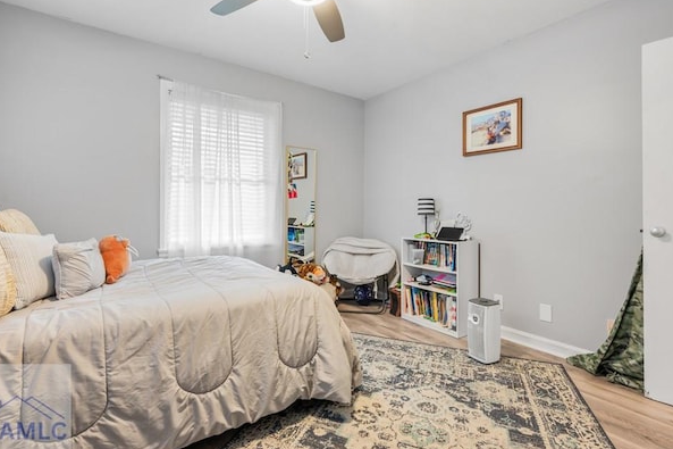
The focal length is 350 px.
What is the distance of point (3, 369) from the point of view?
3.66 feet

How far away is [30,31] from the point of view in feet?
8.08

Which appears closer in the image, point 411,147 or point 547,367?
point 547,367

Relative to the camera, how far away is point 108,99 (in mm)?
2754

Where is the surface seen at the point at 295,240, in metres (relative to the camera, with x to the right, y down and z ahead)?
(-0.46, 0.18, 3.86)

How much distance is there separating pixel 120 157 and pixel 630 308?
3.83m

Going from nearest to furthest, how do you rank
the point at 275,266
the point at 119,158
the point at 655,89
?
the point at 655,89 → the point at 119,158 → the point at 275,266

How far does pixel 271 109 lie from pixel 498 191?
2.35 metres

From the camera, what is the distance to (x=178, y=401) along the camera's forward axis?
1.39m

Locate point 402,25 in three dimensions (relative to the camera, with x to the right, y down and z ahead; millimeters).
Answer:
(505, -1525, 2670)

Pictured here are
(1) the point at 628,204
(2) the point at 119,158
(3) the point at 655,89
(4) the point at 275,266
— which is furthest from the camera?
(4) the point at 275,266

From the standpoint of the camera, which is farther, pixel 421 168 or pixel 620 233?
pixel 421 168

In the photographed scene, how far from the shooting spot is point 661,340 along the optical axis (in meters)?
1.94

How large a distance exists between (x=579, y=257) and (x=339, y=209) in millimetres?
2458

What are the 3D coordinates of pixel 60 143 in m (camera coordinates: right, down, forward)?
(-2.07, -0.61, 2.57)

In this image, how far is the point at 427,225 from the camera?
12.0 ft

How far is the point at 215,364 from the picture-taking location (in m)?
1.47

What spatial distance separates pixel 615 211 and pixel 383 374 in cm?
193

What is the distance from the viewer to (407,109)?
387cm

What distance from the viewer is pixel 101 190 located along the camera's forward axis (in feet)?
9.00

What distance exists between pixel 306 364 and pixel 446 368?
1.13m

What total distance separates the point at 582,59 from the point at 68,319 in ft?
11.3

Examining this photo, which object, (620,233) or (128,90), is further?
(128,90)
